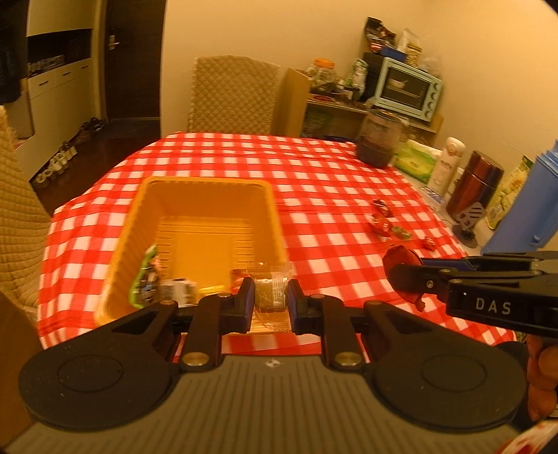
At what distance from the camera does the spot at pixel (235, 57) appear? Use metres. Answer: Looks like 1.090 metres.
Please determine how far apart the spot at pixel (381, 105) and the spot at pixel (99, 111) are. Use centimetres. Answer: My estimate is 303.9 centimetres.
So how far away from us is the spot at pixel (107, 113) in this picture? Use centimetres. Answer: It's roughly 262.8 centimetres from the lens.
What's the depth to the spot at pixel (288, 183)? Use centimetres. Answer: Its depth is about 57.7 centimetres.
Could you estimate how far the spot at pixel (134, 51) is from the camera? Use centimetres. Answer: Close to 222.6 centimetres.
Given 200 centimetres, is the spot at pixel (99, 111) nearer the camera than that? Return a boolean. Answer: False
